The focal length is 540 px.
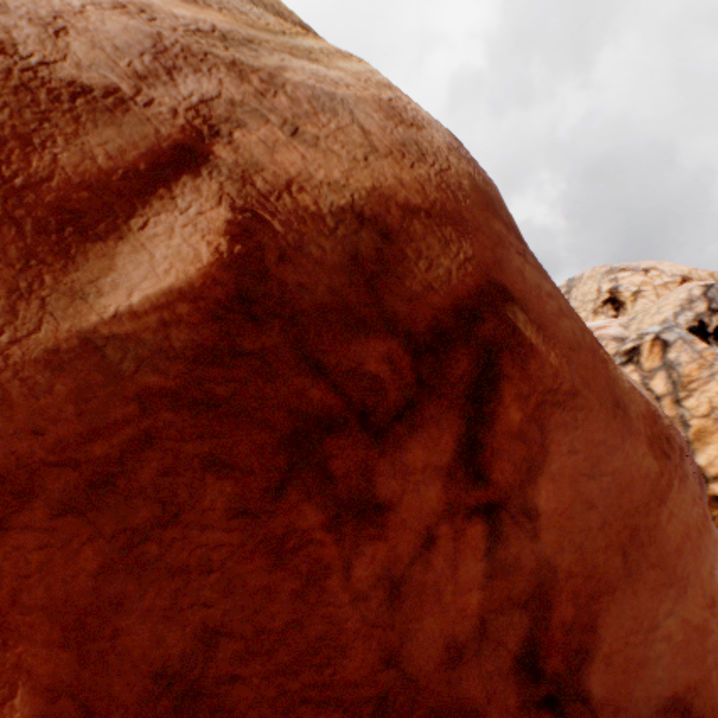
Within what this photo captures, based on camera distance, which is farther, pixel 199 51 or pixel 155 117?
pixel 199 51

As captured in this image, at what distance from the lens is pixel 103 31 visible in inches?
150

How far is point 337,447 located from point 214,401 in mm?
760

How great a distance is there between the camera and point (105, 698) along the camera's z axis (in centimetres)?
273

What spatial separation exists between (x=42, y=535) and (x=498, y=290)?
319 centimetres

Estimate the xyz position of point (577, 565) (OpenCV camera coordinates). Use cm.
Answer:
(165, 156, 383)

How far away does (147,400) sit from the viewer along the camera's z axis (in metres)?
3.00

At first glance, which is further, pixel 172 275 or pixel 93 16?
pixel 93 16

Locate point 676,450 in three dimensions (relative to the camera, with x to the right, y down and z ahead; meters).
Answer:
(3.01, 0.88, 4.86)

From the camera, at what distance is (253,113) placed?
3.79 metres

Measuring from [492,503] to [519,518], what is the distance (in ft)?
0.86

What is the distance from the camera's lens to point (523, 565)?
3629 millimetres

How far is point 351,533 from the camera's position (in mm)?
3192

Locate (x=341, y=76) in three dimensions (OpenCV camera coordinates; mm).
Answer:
(-122, -2244, 4620)

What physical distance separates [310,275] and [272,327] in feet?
1.38

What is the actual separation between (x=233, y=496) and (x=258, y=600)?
24.8 inches

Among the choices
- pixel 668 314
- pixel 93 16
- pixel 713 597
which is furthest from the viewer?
pixel 668 314

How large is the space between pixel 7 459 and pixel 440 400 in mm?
2453

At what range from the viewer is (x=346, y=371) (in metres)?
3.33

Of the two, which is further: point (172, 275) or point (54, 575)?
point (172, 275)

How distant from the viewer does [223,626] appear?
2.97 metres

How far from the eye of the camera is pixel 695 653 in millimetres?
4160

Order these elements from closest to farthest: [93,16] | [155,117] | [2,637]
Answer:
[2,637]
[155,117]
[93,16]
